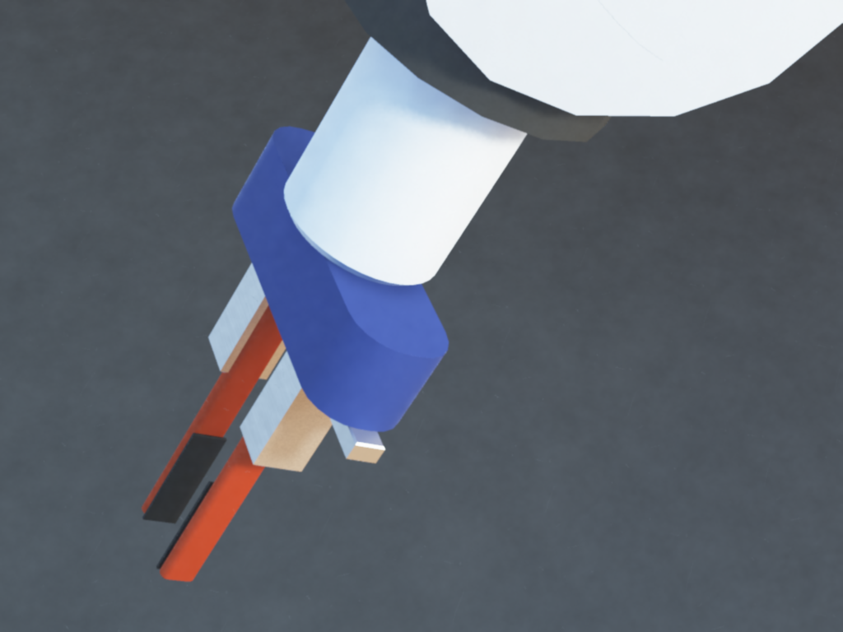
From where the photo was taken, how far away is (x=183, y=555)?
0.498m

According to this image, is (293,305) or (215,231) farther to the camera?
(215,231)

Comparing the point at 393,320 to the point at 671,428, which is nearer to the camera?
the point at 393,320

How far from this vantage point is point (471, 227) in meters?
2.127

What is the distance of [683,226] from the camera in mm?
2134

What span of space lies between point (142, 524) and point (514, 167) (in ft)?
2.353

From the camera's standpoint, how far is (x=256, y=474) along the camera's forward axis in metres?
0.485

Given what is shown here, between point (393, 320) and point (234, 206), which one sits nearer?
point (393, 320)

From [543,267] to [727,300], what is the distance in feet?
0.734

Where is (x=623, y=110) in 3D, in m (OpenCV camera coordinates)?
(0.046, -0.047, 0.389)

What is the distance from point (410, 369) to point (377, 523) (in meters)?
1.389

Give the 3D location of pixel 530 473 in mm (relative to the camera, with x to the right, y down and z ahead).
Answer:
(118, 171, 1850)

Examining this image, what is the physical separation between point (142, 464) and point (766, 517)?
0.672 m

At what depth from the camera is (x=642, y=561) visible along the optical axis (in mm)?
1769

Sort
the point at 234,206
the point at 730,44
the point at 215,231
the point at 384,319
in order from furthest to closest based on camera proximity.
the point at 215,231
the point at 234,206
the point at 384,319
the point at 730,44

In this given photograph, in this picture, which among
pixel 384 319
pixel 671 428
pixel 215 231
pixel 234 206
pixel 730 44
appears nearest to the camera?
pixel 730 44

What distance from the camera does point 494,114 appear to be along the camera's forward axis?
0.395m

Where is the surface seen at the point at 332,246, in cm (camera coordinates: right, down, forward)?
(-2.3, -1.8, 43.4)

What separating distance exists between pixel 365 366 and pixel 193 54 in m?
2.005

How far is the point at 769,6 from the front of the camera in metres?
0.369

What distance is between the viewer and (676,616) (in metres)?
1.721

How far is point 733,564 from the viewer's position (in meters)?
1.768

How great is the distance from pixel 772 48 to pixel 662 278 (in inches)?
67.07
